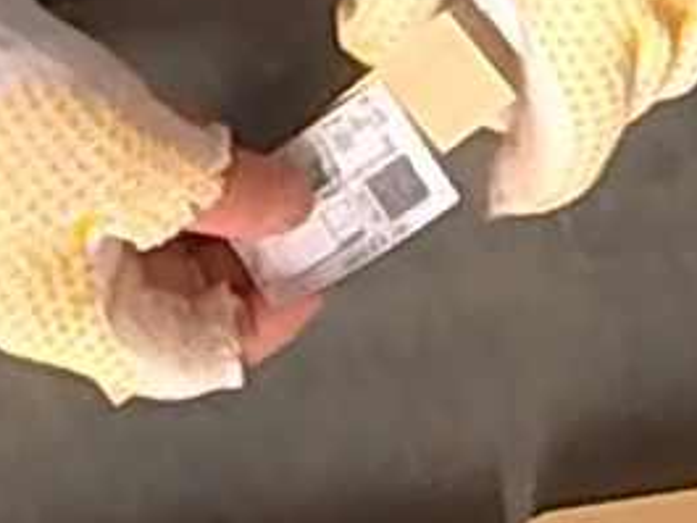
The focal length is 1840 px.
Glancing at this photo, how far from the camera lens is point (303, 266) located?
19.90 inches

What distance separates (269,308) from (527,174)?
0.08m

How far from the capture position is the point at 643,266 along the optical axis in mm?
587

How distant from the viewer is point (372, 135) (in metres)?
0.50

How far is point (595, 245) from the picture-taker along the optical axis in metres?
0.59

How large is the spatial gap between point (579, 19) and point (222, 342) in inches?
5.16

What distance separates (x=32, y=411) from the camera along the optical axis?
596 mm

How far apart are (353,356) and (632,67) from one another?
17.6 cm

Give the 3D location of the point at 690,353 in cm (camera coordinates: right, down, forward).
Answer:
(10.8, 2.9, 58.0)

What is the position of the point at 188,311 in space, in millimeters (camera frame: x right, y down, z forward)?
(-42, 13, 490)

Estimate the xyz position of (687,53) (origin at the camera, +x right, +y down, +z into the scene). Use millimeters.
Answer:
(89, -54, 475)

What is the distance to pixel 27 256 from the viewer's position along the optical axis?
1.553 feet

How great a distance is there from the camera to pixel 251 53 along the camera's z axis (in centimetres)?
60.4

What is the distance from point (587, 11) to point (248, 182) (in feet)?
0.35

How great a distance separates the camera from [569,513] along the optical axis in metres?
0.57

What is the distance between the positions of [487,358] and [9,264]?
0.18 meters

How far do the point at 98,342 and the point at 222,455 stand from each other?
120mm

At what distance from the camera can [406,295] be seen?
23.46 inches
